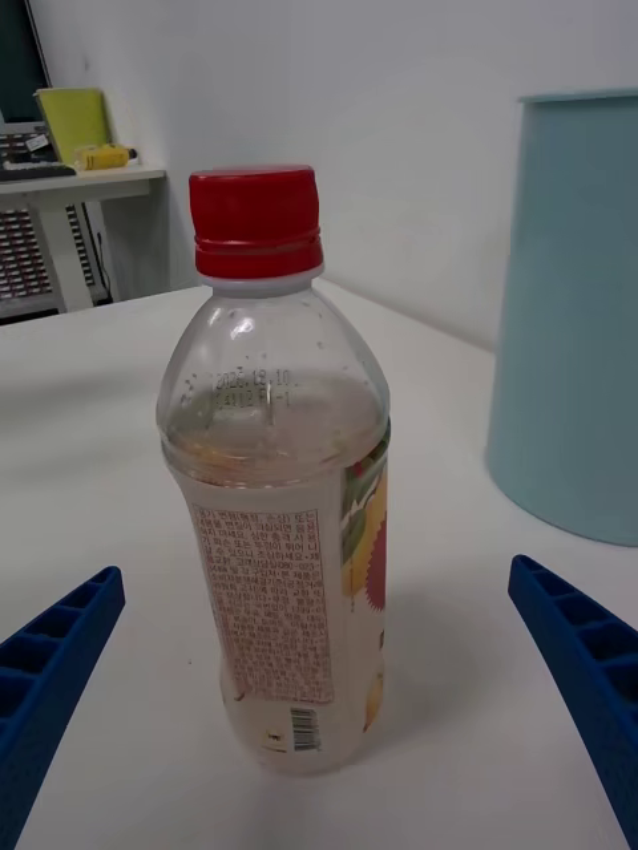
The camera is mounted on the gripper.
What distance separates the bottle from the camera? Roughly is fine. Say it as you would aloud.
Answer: one hundred thirty-two millimetres
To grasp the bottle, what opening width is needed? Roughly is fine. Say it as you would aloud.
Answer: sixty millimetres
